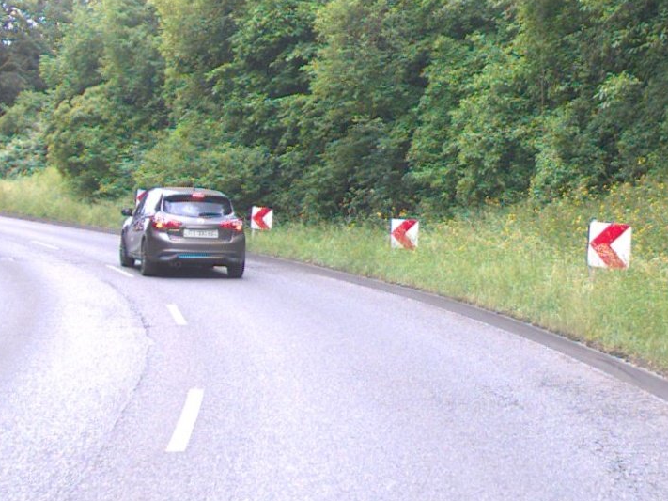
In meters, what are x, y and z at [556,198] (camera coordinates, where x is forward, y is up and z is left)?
(25.32, 0.83, -3.73)

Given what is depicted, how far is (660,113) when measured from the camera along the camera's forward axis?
2428 centimetres

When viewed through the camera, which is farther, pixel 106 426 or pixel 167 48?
pixel 167 48

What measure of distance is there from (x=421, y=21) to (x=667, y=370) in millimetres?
21281

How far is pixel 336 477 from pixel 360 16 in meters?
26.9

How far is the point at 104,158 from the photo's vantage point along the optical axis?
54.8 meters

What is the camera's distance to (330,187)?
38.2m

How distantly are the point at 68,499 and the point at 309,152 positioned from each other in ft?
104

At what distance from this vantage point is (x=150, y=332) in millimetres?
17704

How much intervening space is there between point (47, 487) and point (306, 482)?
1.39 m

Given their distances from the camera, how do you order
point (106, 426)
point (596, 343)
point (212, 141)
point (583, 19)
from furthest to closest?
point (212, 141) > point (583, 19) > point (596, 343) > point (106, 426)

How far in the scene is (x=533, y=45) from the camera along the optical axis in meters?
28.3

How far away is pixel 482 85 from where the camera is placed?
29.5 metres

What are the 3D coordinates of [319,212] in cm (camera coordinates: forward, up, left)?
(3823, 89, 33)

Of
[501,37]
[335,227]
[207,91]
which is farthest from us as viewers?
[207,91]

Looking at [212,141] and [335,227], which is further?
[212,141]

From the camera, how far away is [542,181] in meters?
26.4

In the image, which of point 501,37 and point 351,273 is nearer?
point 351,273

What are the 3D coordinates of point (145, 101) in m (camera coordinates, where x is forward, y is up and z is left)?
(55.73, 5.11, 6.72)

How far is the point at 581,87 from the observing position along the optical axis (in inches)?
977

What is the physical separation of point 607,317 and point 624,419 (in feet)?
14.6

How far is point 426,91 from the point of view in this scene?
34.3 meters

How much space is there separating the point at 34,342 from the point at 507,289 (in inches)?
250
